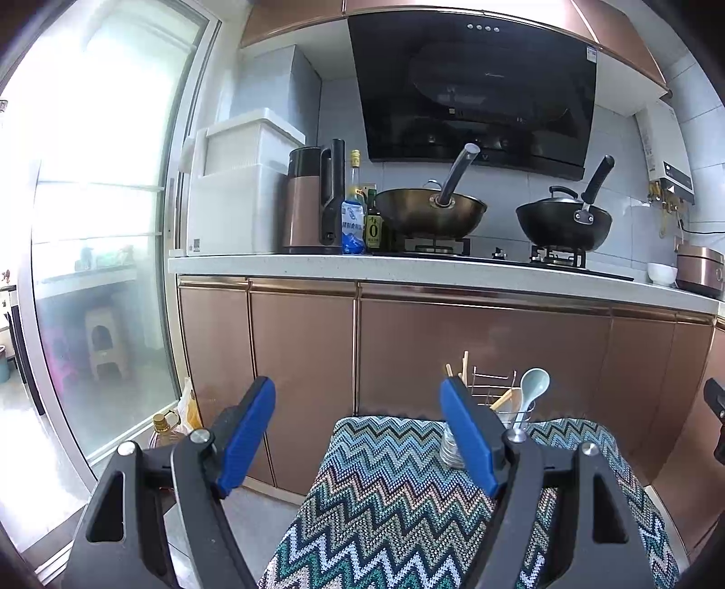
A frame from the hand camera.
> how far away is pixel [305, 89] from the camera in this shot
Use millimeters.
847 millimeters
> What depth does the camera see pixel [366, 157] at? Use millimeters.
1033 millimeters
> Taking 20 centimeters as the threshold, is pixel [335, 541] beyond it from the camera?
yes
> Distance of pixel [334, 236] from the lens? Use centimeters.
60.6 centimeters
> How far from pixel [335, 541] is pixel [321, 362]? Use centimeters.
38.2 centimeters
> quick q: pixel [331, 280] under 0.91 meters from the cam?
yes
